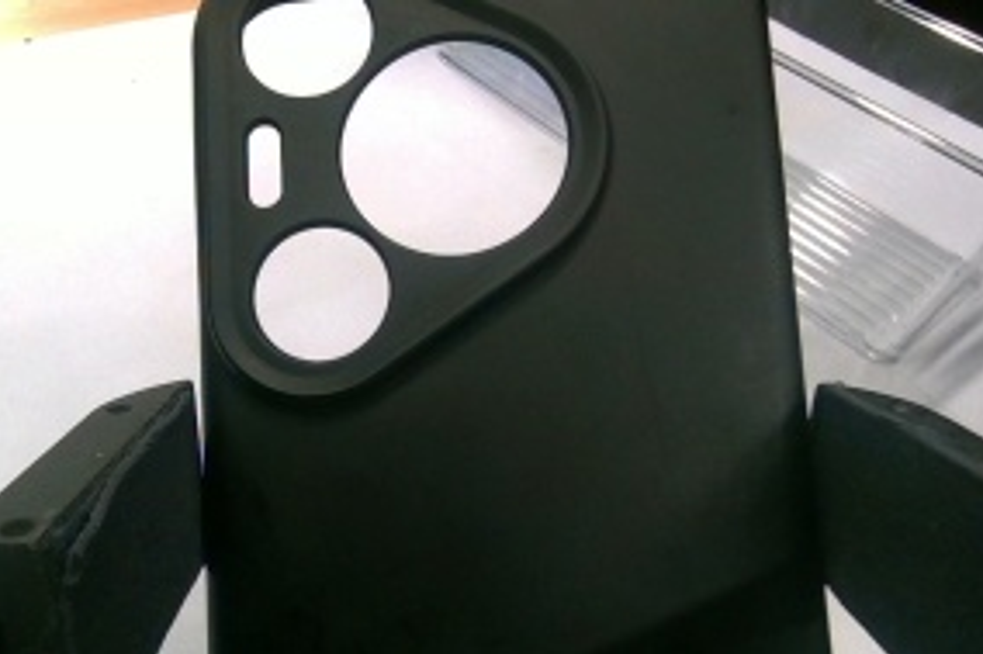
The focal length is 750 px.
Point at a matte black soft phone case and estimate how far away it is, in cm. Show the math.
Location: (520, 641)
Edges: (207, 422), (802, 409)
Apparent size = √((802 - 207)² + (422 - 409)²) = 595 px
Physical size ≈ 6.6 cm
Depth = focal length · physical size / apparent size = 750 · 6.6 / 595 = 8.3 cm
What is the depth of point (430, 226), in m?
0.28
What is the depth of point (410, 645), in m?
0.08
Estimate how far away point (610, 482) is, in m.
0.08
